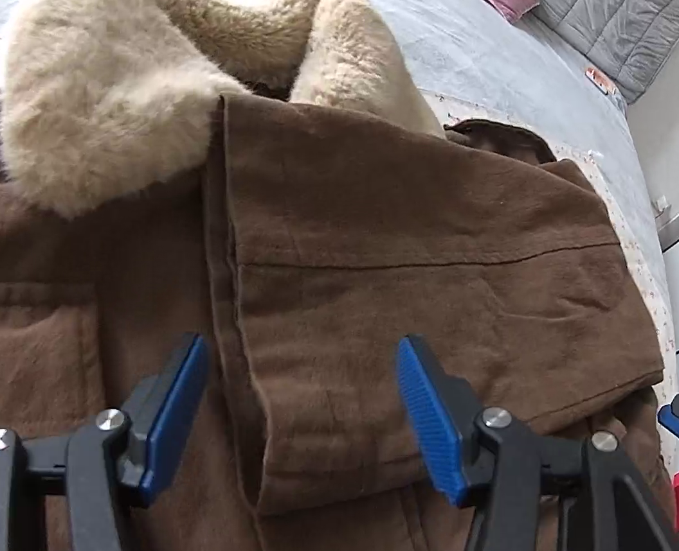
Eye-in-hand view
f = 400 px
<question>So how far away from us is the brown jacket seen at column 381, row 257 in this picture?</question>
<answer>approximately 0.164 metres</answer>
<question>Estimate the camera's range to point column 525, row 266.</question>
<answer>approximately 0.200 metres</answer>
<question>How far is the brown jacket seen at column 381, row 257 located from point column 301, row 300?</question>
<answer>approximately 0.042 metres</answer>
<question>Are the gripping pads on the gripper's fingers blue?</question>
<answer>Yes, they are blue.</answer>
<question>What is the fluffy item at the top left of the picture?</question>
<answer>A cream, furry collar</answer>
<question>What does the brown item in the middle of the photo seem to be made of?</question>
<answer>It seems to be made of woven fabric, perhaps cotton.</answer>
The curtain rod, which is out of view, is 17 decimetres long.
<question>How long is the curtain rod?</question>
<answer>17 decimetres</answer>
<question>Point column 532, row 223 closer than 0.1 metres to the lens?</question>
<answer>no</answer>
